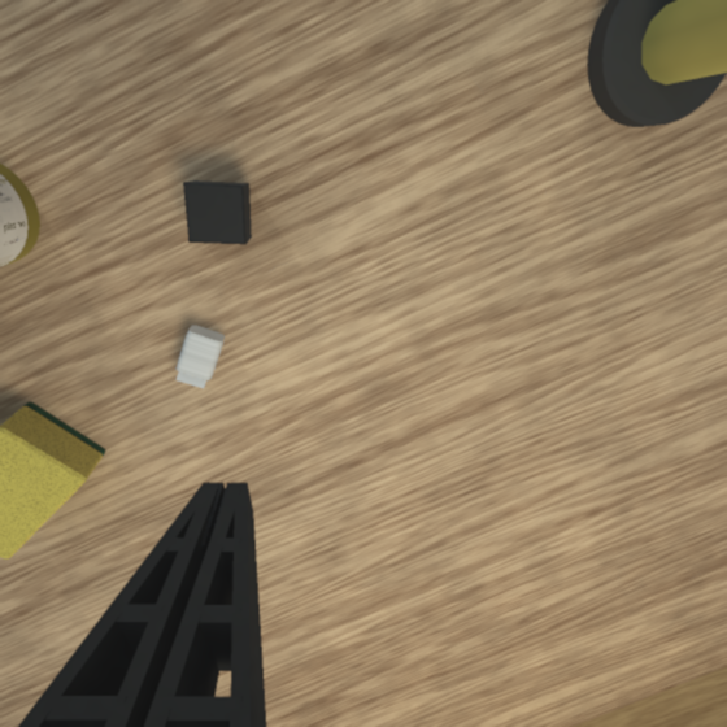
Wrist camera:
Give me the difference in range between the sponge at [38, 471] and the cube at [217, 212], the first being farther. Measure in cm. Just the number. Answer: 4.9
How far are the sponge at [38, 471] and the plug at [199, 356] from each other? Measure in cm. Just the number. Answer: 13.9
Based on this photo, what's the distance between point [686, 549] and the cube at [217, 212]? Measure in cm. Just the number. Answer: 57.1
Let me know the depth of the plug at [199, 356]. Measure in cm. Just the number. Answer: 32.9
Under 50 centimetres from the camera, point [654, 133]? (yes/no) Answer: Yes.
